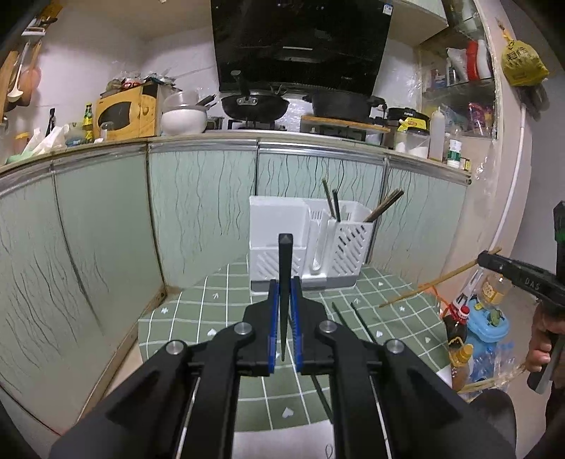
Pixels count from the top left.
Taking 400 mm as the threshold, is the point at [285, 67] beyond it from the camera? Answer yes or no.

yes

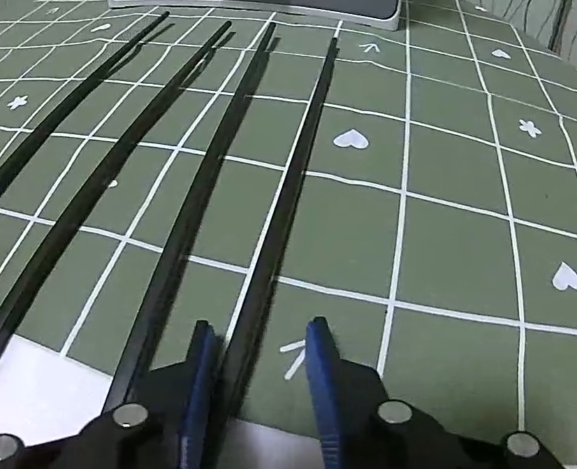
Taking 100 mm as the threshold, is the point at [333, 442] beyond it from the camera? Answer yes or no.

no

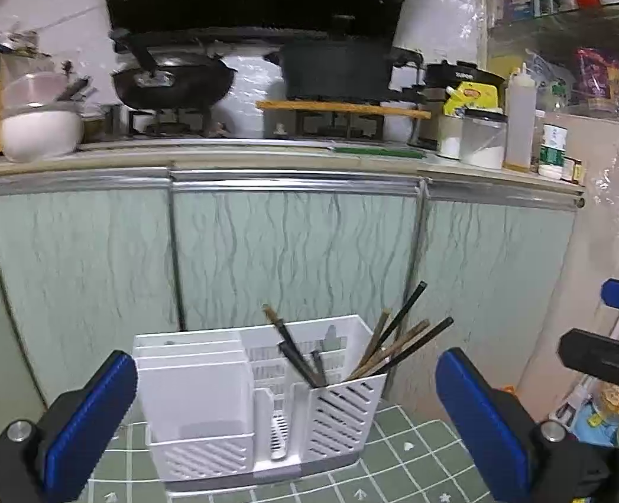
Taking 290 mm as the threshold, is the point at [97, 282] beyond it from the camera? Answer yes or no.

yes

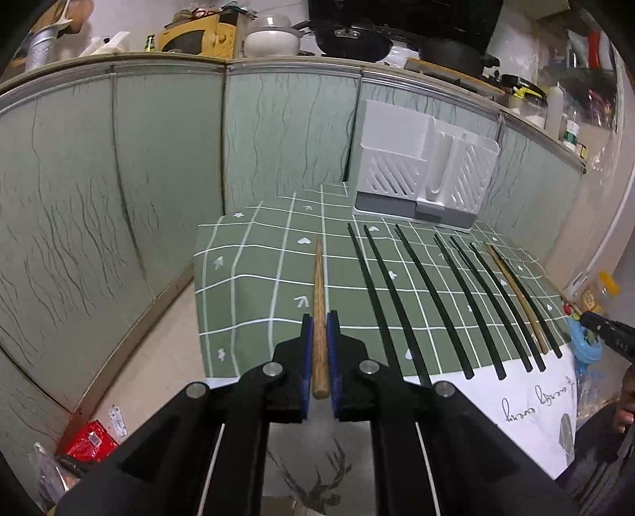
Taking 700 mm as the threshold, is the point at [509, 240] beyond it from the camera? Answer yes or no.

no

